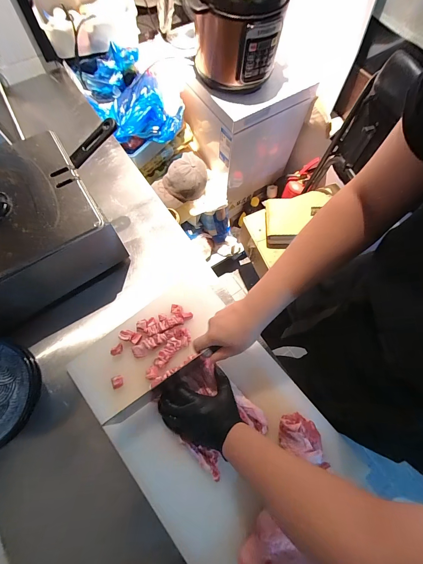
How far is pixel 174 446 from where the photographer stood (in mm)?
485

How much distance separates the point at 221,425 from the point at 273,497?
0.150 meters

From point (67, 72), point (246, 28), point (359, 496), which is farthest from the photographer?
point (67, 72)

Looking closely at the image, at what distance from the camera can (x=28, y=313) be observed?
0.556 m

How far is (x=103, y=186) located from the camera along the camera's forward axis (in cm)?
70.7

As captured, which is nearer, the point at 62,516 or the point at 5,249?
the point at 5,249

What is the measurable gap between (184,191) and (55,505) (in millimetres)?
968

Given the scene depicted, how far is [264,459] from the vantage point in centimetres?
35.6

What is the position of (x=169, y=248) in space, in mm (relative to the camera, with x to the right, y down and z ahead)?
(-182, -143, 1112)

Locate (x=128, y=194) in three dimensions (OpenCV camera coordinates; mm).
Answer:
(-256, -268, 794)

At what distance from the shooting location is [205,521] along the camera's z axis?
1.484 ft

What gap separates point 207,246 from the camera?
1202mm

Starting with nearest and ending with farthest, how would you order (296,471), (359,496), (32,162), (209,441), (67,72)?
1. (359,496)
2. (296,471)
3. (209,441)
4. (32,162)
5. (67,72)

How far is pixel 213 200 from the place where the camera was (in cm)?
109.9

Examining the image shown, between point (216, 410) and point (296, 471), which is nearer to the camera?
point (296, 471)

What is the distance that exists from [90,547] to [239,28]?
1248mm

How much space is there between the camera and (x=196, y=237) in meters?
1.178

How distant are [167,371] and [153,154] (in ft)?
2.638

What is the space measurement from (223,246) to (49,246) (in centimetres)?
90.9

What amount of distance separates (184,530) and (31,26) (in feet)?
4.321

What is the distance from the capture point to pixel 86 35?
2.640ft

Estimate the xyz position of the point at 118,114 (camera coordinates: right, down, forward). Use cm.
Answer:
(-30.6, -55.3, 85.3)

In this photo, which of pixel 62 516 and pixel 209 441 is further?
pixel 62 516
